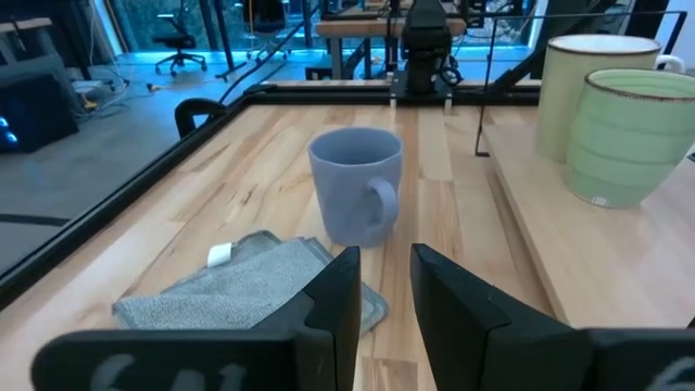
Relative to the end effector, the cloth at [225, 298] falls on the left.
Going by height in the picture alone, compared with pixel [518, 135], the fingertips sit lower.
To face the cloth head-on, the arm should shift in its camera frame down.
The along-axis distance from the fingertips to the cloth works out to 0.135 metres.
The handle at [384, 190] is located 0.189 metres from the end effector's fingertips.
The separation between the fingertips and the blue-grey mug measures 0.273 metres.
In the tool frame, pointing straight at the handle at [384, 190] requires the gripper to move down.
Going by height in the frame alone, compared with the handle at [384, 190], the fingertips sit lower.
